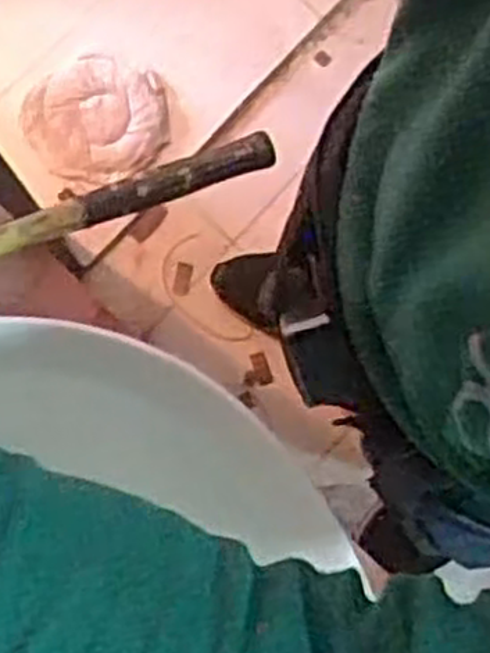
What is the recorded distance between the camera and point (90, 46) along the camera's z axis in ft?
4.540

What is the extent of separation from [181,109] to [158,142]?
0.056 meters

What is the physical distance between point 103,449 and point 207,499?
0.072 metres

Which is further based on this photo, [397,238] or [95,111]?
[95,111]

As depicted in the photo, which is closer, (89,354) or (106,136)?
(89,354)

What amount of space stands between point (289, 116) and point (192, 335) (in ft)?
1.083

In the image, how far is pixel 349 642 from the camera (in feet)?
0.920

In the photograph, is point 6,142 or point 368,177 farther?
point 6,142

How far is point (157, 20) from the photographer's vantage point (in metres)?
1.377

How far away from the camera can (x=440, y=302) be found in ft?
1.466

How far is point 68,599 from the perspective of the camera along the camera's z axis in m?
0.286

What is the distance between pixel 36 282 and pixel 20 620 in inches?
18.30

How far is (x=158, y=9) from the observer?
1377mm

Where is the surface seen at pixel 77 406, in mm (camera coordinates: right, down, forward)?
(-105, 49, 641)

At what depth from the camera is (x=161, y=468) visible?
630 mm

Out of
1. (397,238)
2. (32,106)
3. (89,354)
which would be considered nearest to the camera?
(397,238)

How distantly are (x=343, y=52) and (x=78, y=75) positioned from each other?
372 millimetres

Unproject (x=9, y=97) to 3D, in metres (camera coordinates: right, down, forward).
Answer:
(-0.328, -0.316, 1.381)

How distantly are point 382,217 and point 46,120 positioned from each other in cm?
96.7

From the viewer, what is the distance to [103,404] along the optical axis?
63.8cm

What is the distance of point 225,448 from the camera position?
62.0 centimetres

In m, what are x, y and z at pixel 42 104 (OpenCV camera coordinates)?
(-0.281, -0.306, 1.378)

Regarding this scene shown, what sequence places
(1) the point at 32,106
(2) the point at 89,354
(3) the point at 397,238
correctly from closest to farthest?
(3) the point at 397,238, (2) the point at 89,354, (1) the point at 32,106
